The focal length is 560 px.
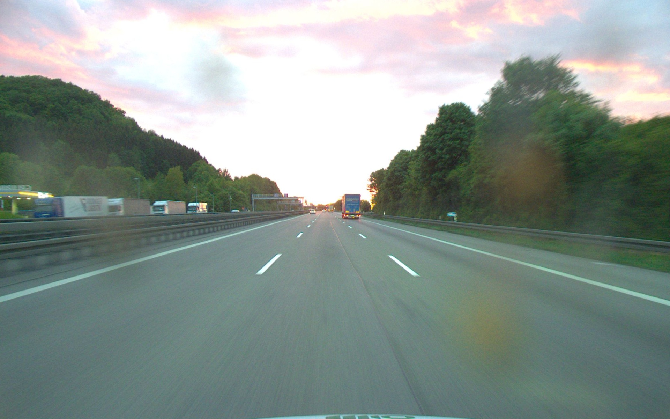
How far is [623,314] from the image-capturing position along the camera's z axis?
8794mm

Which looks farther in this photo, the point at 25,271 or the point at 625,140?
the point at 625,140

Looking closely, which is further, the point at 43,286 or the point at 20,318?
the point at 43,286

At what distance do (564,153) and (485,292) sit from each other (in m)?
24.0

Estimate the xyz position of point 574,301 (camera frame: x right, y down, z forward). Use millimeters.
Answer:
(4111, 1599, 9904)

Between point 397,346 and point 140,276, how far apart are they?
8165 millimetres

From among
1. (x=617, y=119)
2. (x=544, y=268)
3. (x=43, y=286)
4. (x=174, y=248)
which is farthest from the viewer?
(x=617, y=119)

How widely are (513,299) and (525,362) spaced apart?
4352mm

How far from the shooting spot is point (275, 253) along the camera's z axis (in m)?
19.9

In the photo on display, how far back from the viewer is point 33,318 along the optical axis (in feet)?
25.5

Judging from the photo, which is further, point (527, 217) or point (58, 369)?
point (527, 217)

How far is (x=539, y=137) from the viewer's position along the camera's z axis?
1304 inches

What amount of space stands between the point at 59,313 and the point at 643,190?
23963 millimetres

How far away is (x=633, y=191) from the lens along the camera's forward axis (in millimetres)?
25416

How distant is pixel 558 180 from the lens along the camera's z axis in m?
33.5

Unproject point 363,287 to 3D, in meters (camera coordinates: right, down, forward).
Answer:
(0.45, 1.56, 11.34)

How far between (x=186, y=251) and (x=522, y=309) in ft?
45.5

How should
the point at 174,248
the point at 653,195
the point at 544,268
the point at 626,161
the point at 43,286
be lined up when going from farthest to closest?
the point at 626,161 > the point at 653,195 > the point at 174,248 > the point at 544,268 > the point at 43,286

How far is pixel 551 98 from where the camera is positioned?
3693 centimetres

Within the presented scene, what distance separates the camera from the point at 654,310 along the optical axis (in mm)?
9108

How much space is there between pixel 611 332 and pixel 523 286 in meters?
4.60

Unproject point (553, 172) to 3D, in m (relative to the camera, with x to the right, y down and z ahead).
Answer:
(13.08, -1.97, 34.53)

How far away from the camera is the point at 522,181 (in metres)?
39.7
